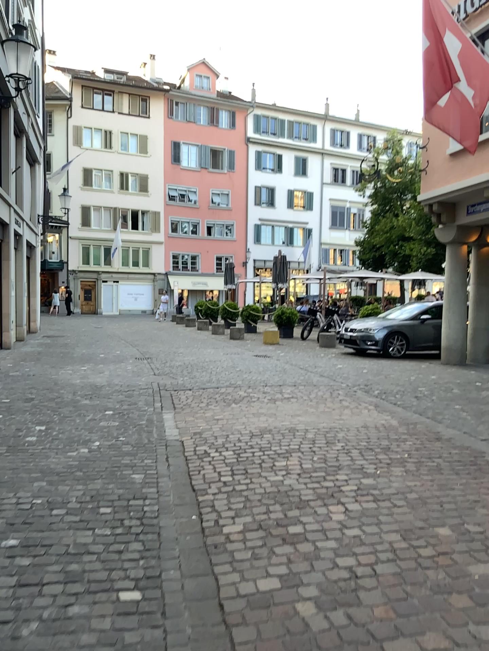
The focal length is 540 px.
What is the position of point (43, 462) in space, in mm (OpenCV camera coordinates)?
(-1572, 1136, 4254)

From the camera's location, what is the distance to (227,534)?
3.05 m

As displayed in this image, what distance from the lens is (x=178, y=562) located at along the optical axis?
2742mm

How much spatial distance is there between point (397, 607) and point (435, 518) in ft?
3.42

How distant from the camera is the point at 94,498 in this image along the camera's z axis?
3572 mm

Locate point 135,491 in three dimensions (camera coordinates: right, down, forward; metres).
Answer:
(-0.75, 1.19, 3.73)

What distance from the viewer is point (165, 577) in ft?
8.50

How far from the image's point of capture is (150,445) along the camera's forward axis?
4.83 metres

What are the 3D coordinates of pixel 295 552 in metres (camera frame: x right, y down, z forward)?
(0.27, 1.21, 2.81)

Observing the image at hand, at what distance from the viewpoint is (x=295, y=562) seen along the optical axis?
2.70 m

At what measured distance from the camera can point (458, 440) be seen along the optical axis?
16.2 ft

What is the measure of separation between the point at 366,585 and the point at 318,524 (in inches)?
27.1

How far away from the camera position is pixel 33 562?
2701mm

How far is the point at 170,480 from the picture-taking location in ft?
13.0
